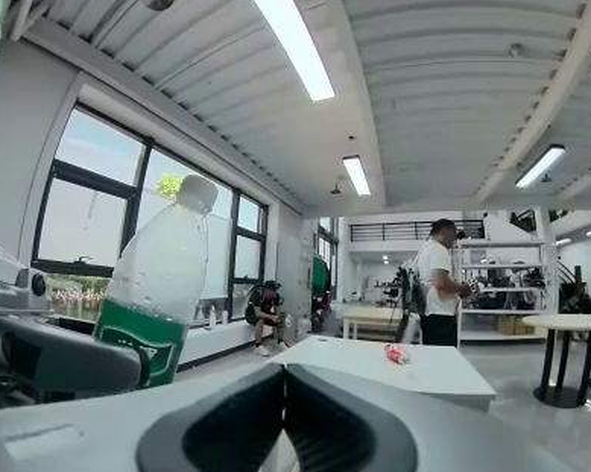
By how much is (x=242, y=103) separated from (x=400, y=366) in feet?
8.394

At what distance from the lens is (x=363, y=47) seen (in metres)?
1.506

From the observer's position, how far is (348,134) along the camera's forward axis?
2.656 metres

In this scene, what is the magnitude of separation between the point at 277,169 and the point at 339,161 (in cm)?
100.9

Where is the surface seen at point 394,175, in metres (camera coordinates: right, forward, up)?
(1.622, 3.571, 1.012)

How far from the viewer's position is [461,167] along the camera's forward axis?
3066 mm

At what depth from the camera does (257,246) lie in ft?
13.644

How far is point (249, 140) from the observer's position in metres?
2.864

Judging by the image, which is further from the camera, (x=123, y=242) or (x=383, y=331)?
(x=383, y=331)

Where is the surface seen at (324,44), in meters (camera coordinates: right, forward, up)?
(0.232, 1.505, 1.496)

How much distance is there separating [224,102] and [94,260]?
2.006 m

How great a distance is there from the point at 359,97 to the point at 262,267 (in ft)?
10.609

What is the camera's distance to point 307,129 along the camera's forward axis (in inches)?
103.10

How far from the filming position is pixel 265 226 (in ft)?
14.263

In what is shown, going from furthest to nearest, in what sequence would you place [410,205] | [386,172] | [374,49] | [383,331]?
[410,205] > [383,331] > [386,172] > [374,49]

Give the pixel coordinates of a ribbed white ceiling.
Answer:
(482,59)

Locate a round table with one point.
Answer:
(570, 319)

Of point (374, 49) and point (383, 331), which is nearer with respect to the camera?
point (374, 49)

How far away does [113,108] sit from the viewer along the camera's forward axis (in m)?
1.644
